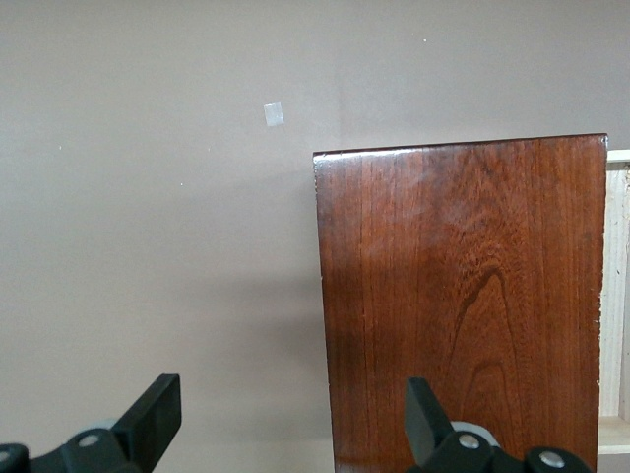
Q1. Which is nearer to the camera, would you say: the spot at pixel x=344, y=177 or the spot at pixel x=275, y=21?
A1. the spot at pixel x=344, y=177

Q2. The spot at pixel x=402, y=412 or the spot at pixel x=413, y=424: which one is nearer the camera?
A2. the spot at pixel x=413, y=424

Q3. Distance of the spot at pixel x=242, y=304 from camera < 39 cm? Write 1 for yes and 0 for no.
A3. 0

Q4. How far away does the spot at pixel x=310, y=102 sit from the point where this was shot?
A4. 53.1 cm

Q5. What's the distance from my viewpoint to the spot at pixel x=377, y=133?
A5. 53.4 cm

